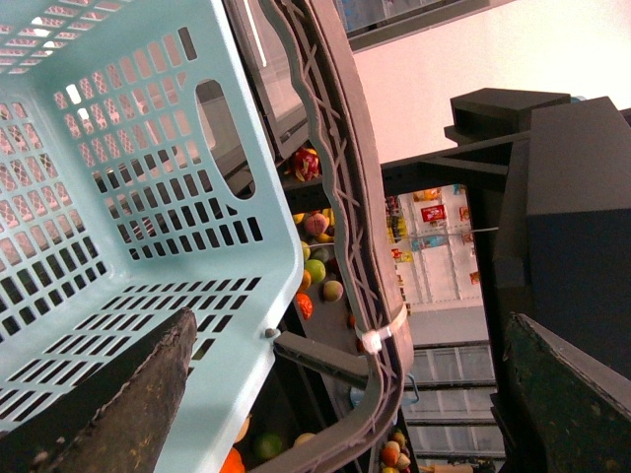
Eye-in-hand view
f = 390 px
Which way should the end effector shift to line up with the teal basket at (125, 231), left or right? I'd say left.
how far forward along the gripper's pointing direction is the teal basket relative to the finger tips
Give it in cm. 27.9 centimetres ahead.
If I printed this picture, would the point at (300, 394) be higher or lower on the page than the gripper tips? In the picture, the point at (300, 394) appears lower than the gripper tips.
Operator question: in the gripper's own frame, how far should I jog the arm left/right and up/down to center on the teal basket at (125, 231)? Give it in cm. You'd move 20.4 centimetres left and 12.5 centimetres down.
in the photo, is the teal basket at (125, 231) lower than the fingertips No.
